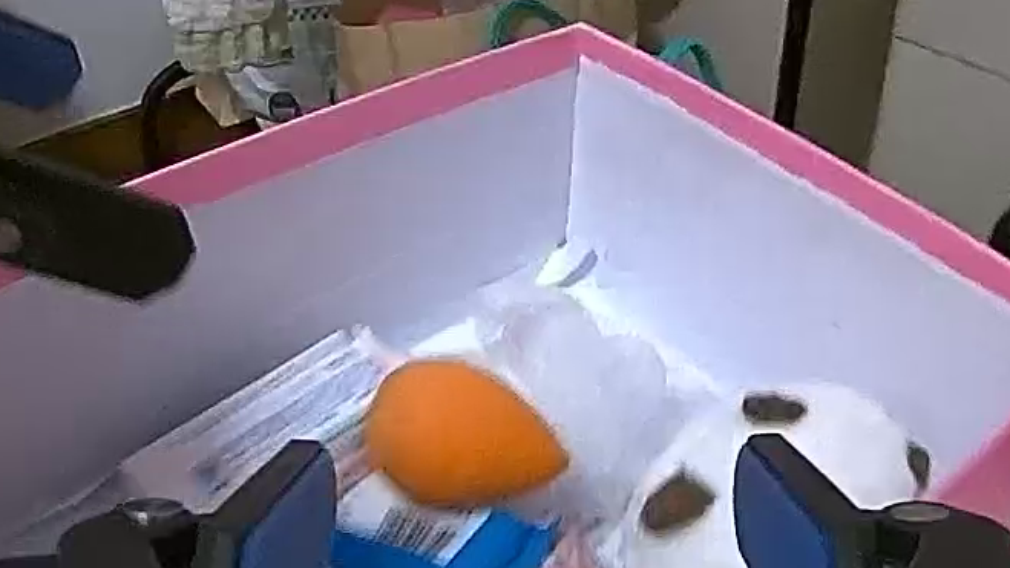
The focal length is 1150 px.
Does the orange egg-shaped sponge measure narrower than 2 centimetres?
No.
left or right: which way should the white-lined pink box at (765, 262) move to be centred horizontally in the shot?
left
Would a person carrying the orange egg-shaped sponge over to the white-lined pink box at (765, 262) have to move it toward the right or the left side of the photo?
right
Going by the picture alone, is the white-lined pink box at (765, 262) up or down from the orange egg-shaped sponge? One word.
up
